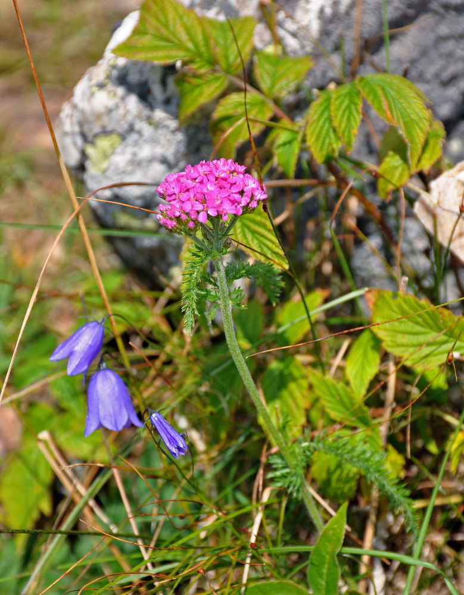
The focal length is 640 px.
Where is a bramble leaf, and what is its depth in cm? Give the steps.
Pixel: (399, 108)
Opposite edges: (374, 74), (423, 144)
Apparent size = √((423 - 374)² + (144 - 74)²) = 85 px
True size ≈ 3.8 cm
Depth = focal length · true size / apparent size = 640 · 3.8 / 85 = 28.6 cm
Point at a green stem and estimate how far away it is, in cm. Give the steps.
Pixel: (253, 387)
Opposite edges: (212, 259), (317, 530)
Apparent size = √((317 - 212)² + (530 - 259)²) = 291 px
True size ≈ 11.1 cm
Depth = focal length · true size / apparent size = 640 · 11.1 / 291 = 24.4 cm
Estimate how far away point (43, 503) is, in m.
0.366
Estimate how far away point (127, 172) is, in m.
0.374
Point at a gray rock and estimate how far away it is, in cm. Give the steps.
Pixel: (130, 150)
Opposite edges: (116, 31), (149, 286)
Apparent size = √((149 - 116)² + (286 - 31)²) = 257 px
True size ≈ 14.9 cm
Depth = focal length · true size / apparent size = 640 · 14.9 / 257 = 37.1 cm
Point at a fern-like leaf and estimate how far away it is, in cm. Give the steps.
Pixel: (351, 459)
Opposite edges: (270, 457), (407, 490)
Apparent size = √((407 - 270)² + (490 - 457)²) = 141 px
True size ≈ 5.9 cm
Depth = focal length · true size / apparent size = 640 · 5.9 / 141 = 26.8 cm
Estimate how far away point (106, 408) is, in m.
0.263
